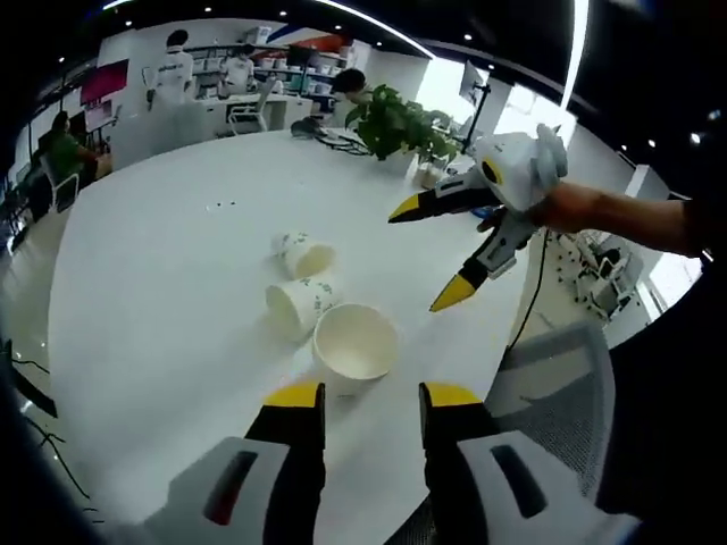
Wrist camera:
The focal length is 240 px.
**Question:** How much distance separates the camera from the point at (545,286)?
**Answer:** Roughly 220.7 centimeters

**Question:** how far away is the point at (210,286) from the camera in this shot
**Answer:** Roughly 30.0 centimeters

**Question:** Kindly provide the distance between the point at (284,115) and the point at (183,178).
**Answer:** Roughly 264.2 centimeters

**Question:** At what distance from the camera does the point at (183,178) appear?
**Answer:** Roughly 48.6 centimeters

